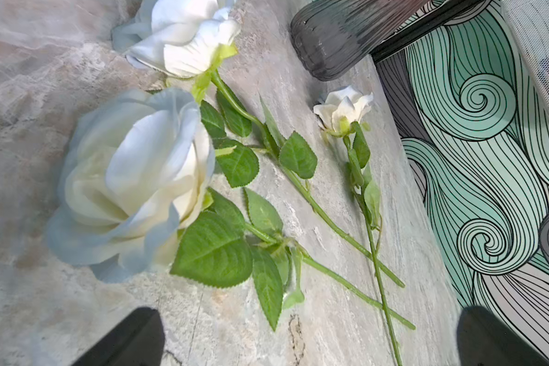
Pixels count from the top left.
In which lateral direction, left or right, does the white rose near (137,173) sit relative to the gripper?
Left
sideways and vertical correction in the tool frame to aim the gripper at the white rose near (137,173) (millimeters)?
70 mm left, 21 mm up
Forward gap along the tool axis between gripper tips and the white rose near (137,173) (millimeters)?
47 mm
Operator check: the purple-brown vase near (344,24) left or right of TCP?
Right
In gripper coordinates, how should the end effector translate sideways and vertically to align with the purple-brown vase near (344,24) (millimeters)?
46 mm right, 36 mm up
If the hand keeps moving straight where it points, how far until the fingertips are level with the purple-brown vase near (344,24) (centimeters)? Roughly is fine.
37 cm
